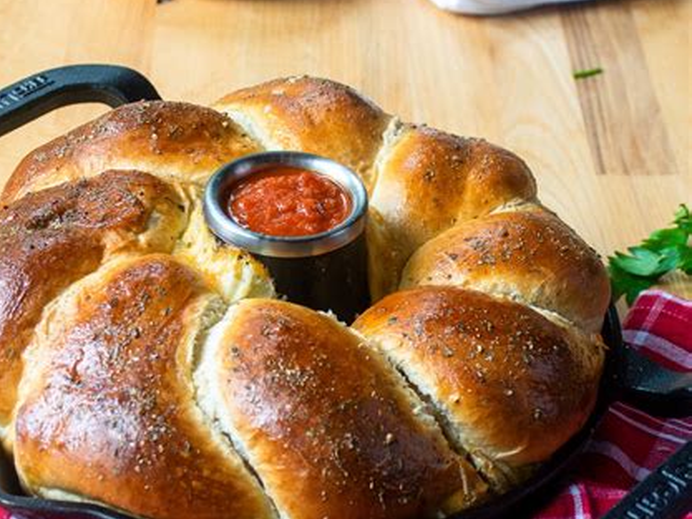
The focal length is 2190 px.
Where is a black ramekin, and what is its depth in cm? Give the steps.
Pixel: (302, 254)
Edge pixels: (226, 164), (369, 302)
Size in the image = sqrt((369 - 226)**2 + (302 - 164)**2) = 199 px
Real size ~ 8.4 cm
Depth = focal length * real size / size in the image = 2190 * 8.4 / 199 = 92.4 cm
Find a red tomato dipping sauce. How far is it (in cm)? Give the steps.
Pixel: (287, 203)
Edge pixels: (228, 199), (350, 204)
Size in the image = sqrt((350 - 228)**2 + (204 - 199)**2) = 122 px
Real size ~ 5.3 cm
Depth = focal length * real size / size in the image = 2190 * 5.3 / 122 = 95.1 cm
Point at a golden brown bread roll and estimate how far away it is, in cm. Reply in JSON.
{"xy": [248, 365], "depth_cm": 86.9}
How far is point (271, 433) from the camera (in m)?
0.857
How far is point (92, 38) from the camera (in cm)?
130.1
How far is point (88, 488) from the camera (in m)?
0.862
